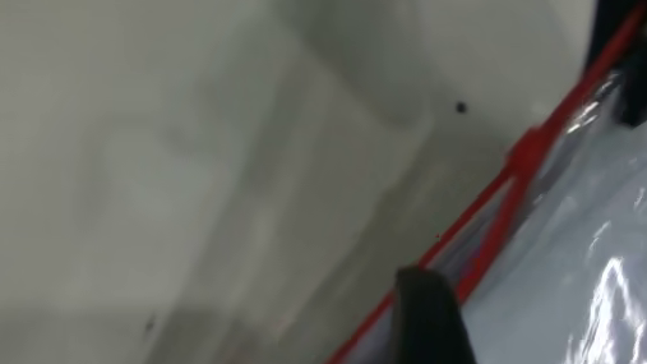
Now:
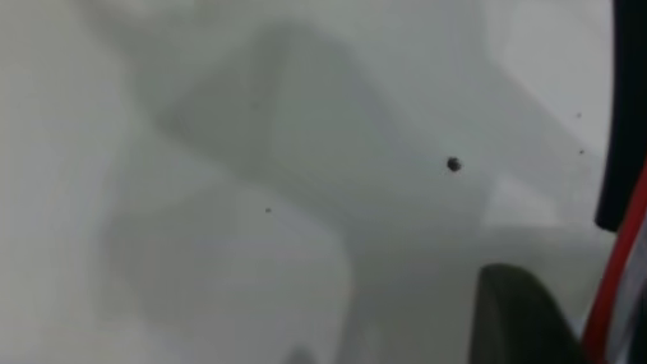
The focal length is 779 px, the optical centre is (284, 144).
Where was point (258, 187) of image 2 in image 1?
[305, 114]
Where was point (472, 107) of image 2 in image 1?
[481, 75]
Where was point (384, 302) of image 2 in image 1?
[387, 213]
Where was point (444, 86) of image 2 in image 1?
[462, 55]
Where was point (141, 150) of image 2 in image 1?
[220, 73]
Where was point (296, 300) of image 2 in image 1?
[322, 202]
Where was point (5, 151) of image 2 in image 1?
[121, 59]
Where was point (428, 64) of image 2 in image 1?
[451, 36]
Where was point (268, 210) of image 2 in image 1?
[310, 132]
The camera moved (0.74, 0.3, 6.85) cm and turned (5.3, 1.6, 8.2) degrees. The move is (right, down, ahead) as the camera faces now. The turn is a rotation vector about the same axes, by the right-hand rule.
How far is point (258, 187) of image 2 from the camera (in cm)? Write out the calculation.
Same point in image 1: (305, 114)
Lens distortion: small
Without the rotation = (305, 114) rotated by (-5.3, -1.6, -8.2) degrees = (284, 185)
Disparity in x = 284 - 258 = 26 px
Pixels from centre = 284 - 284 = 0 px
Depth = (focal length × move right - pixels from centre × move ahead) / disparity = (779 × 0.74 - 0 × 6.85) / 26 = (576.46 - 0) / 26 = 576.46 / 26 = 22.2 cm
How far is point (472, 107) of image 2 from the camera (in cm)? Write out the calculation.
Same point in image 1: (481, 75)
Lens distortion: small
Without the rotation = (481, 75) rotated by (-5.3, -1.6, -8.2) degrees = (450, 122)
Disparity in x = 450 - 472 = -22 px
Pixels from centre = 450 - 284 = 166 px
Depth = (focal length × move right - pixels from centre × move ahead) / disparity = (779 × 0.74 - 166 × 6.85) / (-22) = (576.46 - 1137.1) / (-22) = -560.64 / (-22) = 25.5 cm
